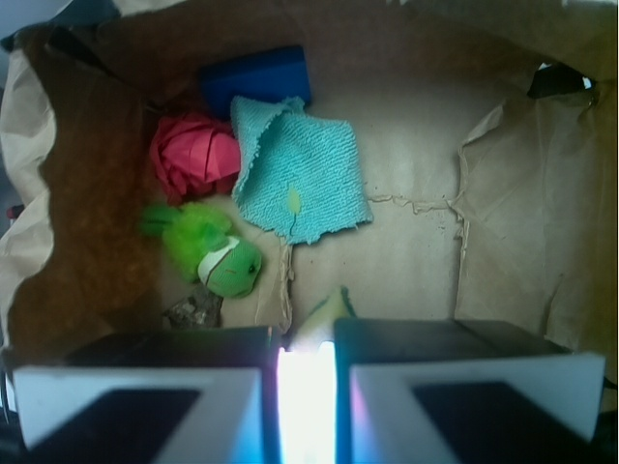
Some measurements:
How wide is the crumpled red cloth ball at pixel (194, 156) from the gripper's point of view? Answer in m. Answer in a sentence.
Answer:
The real width of the crumpled red cloth ball at pixel (194, 156) is roughly 0.047 m.
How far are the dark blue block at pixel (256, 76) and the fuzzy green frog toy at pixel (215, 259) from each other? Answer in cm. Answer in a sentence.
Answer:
The distance separating the dark blue block at pixel (256, 76) and the fuzzy green frog toy at pixel (215, 259) is roughly 9.9 cm.
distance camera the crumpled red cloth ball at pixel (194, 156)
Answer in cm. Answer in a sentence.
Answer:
The estimated depth of the crumpled red cloth ball at pixel (194, 156) from the camera is 16.5 cm.
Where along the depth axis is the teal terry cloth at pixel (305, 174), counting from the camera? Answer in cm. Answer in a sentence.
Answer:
The distance from the camera to the teal terry cloth at pixel (305, 174) is 18.4 cm.
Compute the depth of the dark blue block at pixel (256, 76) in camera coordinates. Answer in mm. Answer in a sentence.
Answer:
The distance between the lens and the dark blue block at pixel (256, 76) is 166 mm.
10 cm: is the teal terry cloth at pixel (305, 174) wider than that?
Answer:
no
